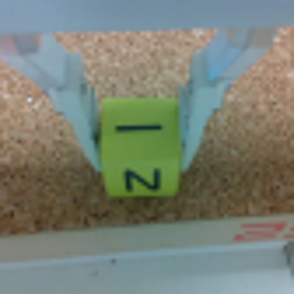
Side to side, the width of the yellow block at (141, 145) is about 3.2 centimeters.
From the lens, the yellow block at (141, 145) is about 15.2 centimeters away.
